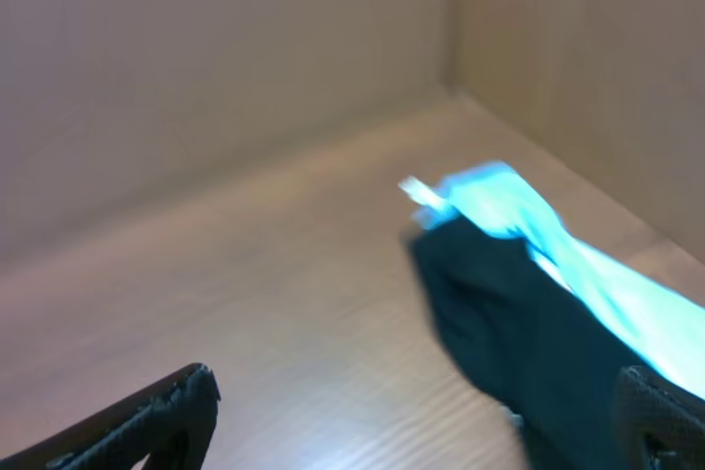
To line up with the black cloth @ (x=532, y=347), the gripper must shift right.
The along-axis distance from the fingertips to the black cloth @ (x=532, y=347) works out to 9.5in.
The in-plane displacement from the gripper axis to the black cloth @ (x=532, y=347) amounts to 4.2in right and 7.4in down.
